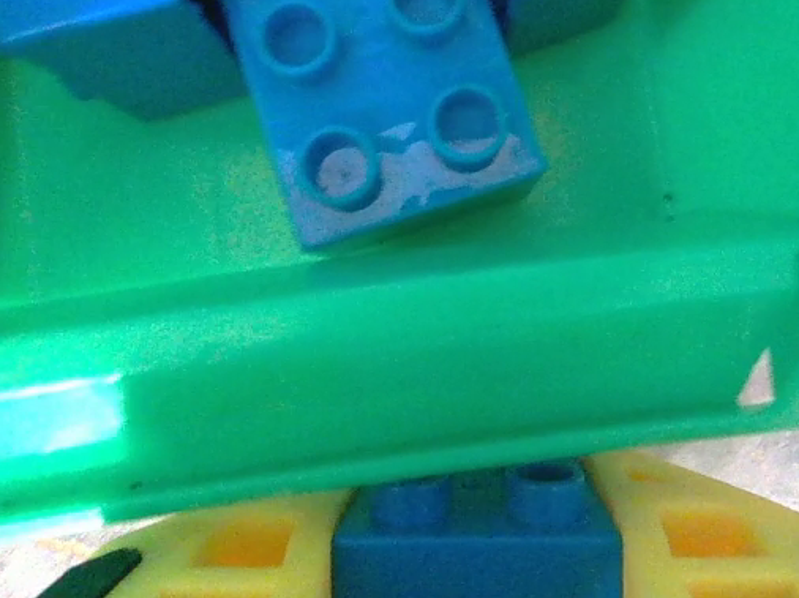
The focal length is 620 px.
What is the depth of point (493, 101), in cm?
7.0
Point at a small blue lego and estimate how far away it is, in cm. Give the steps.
Location: (476, 564)
Edges: (333, 543), (619, 543)
Size in pixels = 619 − 333 = 286 px
True size ≈ 3.0 cm
Distance from the camera = focal length × true size / size in pixels = 620 × 3.0 / 286 = 6.5 cm
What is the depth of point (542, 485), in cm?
6.8
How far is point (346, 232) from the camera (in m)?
0.07
